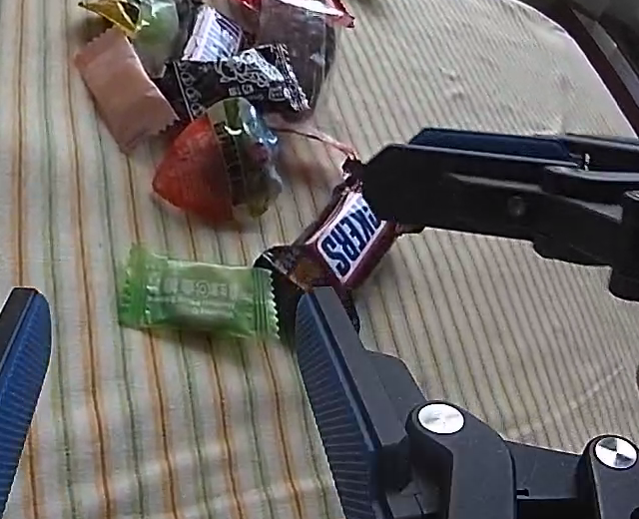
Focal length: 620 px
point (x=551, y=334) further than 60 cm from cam nope
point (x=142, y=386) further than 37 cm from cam nope
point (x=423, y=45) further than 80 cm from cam nope
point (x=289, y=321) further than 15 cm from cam yep
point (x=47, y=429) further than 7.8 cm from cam yep
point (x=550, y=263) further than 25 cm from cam yep
